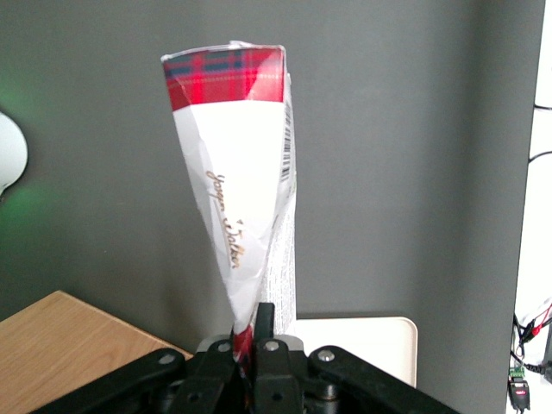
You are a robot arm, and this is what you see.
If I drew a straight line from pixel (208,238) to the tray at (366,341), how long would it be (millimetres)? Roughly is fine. 370
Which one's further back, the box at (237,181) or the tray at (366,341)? tray
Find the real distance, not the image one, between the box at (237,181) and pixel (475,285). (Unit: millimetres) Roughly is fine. 690
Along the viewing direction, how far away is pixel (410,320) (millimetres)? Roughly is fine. 655
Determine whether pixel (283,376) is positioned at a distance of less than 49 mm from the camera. No
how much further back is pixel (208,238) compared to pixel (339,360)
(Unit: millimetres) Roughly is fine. 529
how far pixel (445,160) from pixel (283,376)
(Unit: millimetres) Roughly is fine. 628
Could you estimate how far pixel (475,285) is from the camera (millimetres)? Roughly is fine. 651
